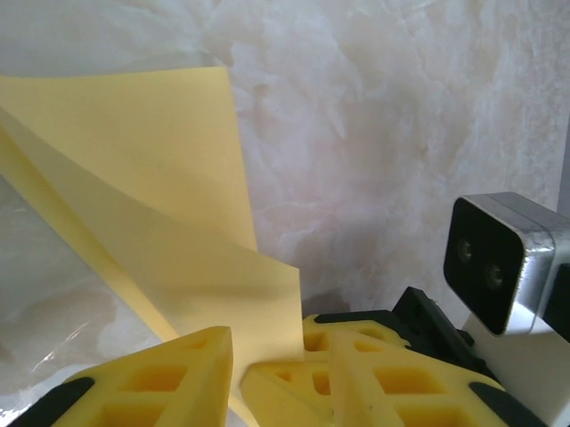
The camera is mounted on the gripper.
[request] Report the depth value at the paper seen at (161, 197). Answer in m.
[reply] It's 0.117 m away.
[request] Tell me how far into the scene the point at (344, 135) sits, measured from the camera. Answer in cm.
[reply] I'd estimate 17.5 cm.
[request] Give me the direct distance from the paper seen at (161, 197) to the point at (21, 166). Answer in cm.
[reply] About 3.9 cm, straight-line.
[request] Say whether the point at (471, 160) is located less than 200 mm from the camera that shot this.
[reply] no
